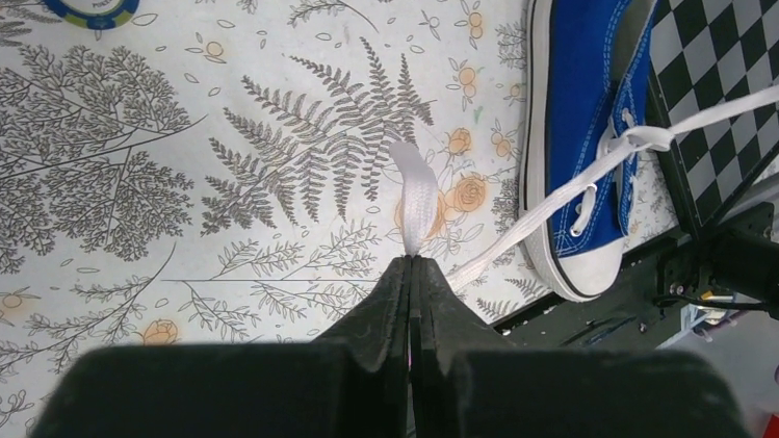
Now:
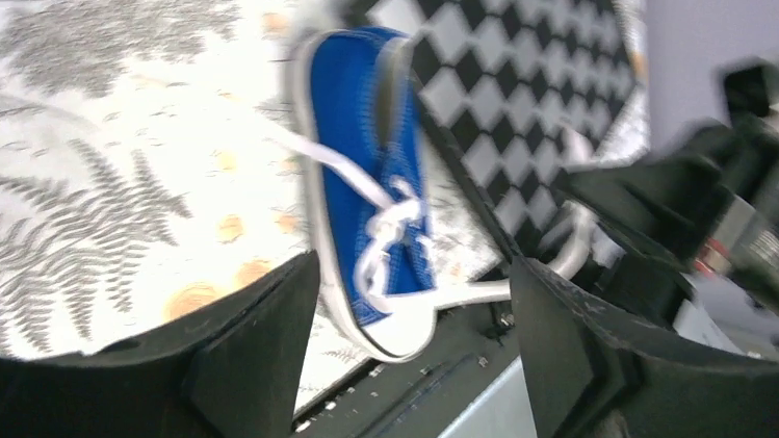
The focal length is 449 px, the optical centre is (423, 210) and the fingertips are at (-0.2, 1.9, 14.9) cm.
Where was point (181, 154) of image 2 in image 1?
[433, 64]
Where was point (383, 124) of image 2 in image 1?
[620, 56]
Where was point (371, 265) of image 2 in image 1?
[581, 196]
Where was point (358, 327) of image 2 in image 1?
[553, 258]
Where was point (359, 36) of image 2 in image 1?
out of view
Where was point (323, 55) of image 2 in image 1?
out of view
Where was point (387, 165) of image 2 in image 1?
[620, 97]
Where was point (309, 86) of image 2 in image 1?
[549, 14]
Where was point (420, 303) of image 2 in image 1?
[613, 245]
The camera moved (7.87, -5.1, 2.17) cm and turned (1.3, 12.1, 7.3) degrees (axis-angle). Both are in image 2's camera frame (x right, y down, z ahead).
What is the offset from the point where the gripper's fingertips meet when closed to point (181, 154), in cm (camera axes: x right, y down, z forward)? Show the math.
In image 1: (433, 64)
Lens distortion: small
With the camera's turn undone = (433, 64) rotated by (-1.3, -12.1, -7.3) degrees = (319, 78)
Shift in x = 319 − 181 = 138 px
Pixels from centre = 319 − 423 = -104 px
Depth = (focal length × move right − pixels from centre × move ahead) / shift = (449 × 7.87 − (-104) × 2.17) / 138 = (3533.63 − (-225.68)) / 138 = 3759.31 / 138 = 27.2 cm
Right of the camera = (x − centre x) × depth / focal length = (181 − 423) × 27.2 / 449 = -14.7 cm
Down from the camera = (y − centre y) × depth / focal length = (154 − 210) × 27.2 / 449 = -3.4 cm
Offset = (right, down, depth) − fingertips = (-14.7, -3.4, 27.2) − (-0.2, 1.9, 14.9) = (-14.5, -5.3, 12.3) cm
If I closed now, would that point be between the fingertips? no
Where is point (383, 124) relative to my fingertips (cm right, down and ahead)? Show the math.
In image 1: (620, 56)
Lens distortion: small
With the camera's turn undone = (620, 56) rotated by (-1.3, -12.1, -7.3) degrees = (496, 60)
Shift in x = 496 − 383 = 113 px
Pixels from centre = 496 − 423 = 73 px
Depth = (focal length × move right − pixels from centre × move ahead) / shift = (449 × 7.87 − 73 × 2.17) / 113 = (3533.63 − 158.41) / 113 = 3375.22 / 113 = 29.9 cm
Right of the camera = (x − centre x) × depth / focal length = (383 − 423) × 29.9 / 449 = -2.7 cm
Down from the camera = (y − centre y) × depth / focal length = (124 − 210) × 29.9 / 449 = -5.7 cm
Offset = (right, down, depth) − fingertips = (-2.7, -5.7, 29.9) − (-0.2, 1.9, 14.9) = (-2.5, -7.6, 15.0) cm
If I closed now, would that point be between the fingertips? no
